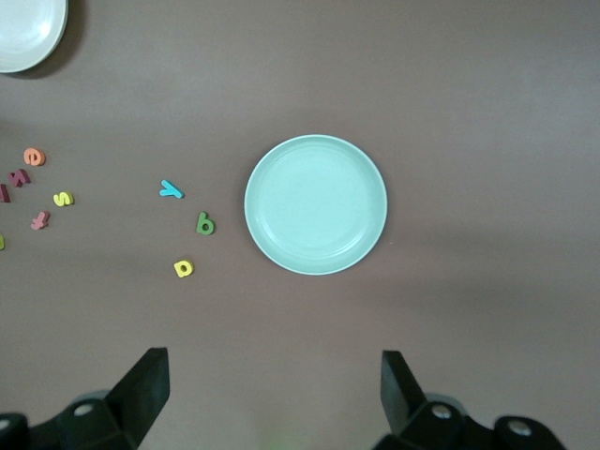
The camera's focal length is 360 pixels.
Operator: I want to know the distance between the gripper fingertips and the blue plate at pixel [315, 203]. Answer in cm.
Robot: 37.6 centimeters
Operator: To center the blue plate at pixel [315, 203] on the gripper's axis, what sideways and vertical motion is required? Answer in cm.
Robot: 3.3 centimeters to the right / 5.0 centimeters up
